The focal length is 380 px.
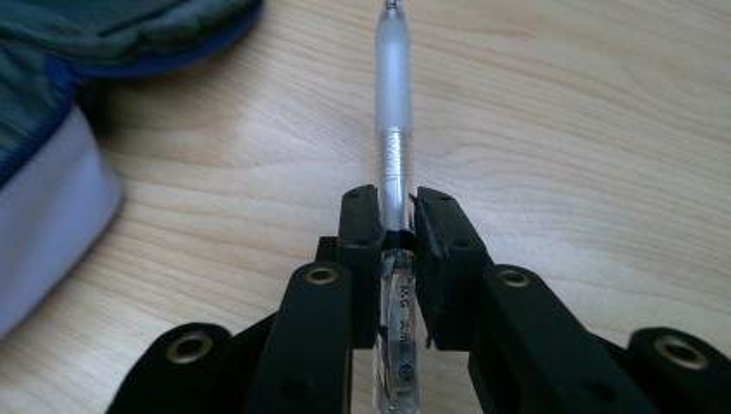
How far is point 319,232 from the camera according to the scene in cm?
14.6

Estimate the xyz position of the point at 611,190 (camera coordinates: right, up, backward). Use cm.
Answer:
(10.2, 0.7, -15.4)

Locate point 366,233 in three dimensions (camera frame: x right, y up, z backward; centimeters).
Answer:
(0.0, -0.6, -7.8)

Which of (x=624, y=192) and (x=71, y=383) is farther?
(x=624, y=192)

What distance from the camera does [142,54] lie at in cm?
13.0

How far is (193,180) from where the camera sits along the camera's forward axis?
0.152 metres

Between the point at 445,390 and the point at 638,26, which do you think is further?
the point at 638,26

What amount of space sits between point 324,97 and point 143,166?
0.081 meters

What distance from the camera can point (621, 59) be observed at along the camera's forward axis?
17.7cm

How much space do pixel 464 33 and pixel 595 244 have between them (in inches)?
4.40

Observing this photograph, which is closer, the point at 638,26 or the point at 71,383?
the point at 71,383

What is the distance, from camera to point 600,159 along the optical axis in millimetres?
159

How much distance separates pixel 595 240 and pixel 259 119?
146mm

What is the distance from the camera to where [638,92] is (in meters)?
0.171

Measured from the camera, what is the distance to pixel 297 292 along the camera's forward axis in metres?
0.066

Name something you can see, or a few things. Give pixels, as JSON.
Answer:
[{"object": "pen", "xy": [393, 121]}]

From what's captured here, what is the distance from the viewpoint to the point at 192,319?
0.441ft

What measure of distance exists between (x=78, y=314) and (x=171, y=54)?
100 millimetres
